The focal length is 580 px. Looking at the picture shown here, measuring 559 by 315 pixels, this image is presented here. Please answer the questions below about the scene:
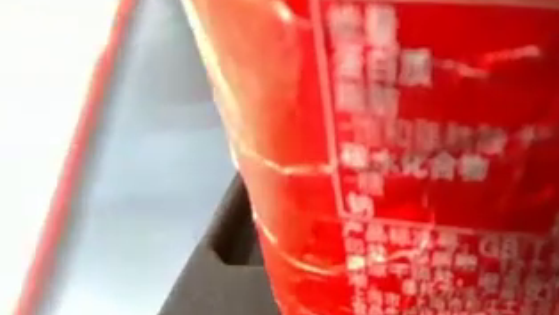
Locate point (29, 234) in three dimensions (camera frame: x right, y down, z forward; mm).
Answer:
(-92, 28, 244)

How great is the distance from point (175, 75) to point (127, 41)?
0.04 meters

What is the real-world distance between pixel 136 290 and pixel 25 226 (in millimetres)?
59

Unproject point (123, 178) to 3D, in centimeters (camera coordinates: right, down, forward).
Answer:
(-6.1, 0.8, 25.3)

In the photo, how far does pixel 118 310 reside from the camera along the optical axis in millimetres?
215

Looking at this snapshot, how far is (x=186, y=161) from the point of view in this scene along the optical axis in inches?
9.94

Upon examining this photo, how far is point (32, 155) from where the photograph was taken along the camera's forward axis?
0.885ft

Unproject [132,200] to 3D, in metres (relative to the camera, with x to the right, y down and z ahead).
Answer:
(-0.056, 0.016, 0.245)

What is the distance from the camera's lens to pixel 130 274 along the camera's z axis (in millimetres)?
224

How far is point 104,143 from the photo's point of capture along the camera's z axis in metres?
0.27

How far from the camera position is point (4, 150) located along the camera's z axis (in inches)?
11.07

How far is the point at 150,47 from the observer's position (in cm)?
30.7

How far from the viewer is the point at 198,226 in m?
0.23

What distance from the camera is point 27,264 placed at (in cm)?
23.6
